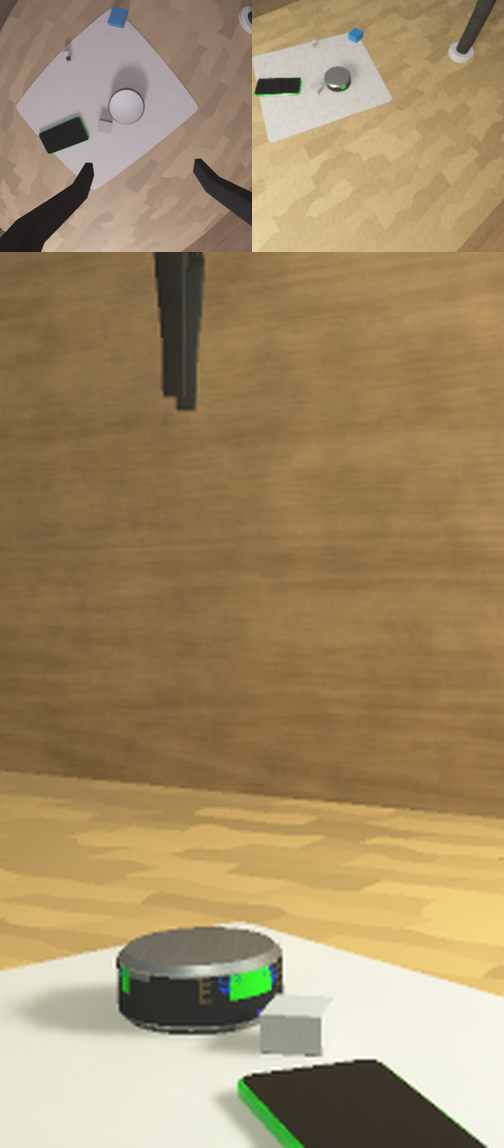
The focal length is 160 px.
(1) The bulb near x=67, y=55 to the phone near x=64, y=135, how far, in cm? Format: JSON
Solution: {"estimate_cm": 20.9}
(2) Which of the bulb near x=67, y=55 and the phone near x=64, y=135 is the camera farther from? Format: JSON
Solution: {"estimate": "phone"}
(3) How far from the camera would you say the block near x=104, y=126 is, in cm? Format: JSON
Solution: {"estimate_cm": 39.8}
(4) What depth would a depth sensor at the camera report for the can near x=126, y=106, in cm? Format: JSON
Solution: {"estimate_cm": 36.9}
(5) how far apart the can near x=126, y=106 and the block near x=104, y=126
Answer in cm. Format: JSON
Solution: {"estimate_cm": 7.6}
